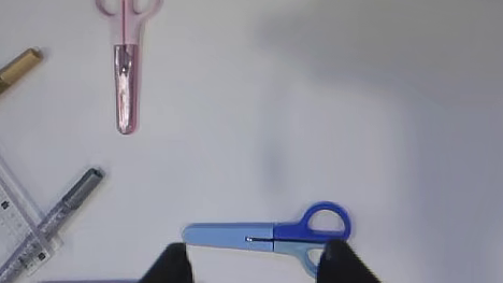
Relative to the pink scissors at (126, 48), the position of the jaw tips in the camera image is lower.
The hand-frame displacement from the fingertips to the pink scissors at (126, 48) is 9.1 cm to the left, 2.9 cm down and 30.8 cm forward.
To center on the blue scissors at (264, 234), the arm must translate right.
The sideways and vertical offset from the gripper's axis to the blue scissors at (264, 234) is 1.4 cm to the right and 14.4 cm down.
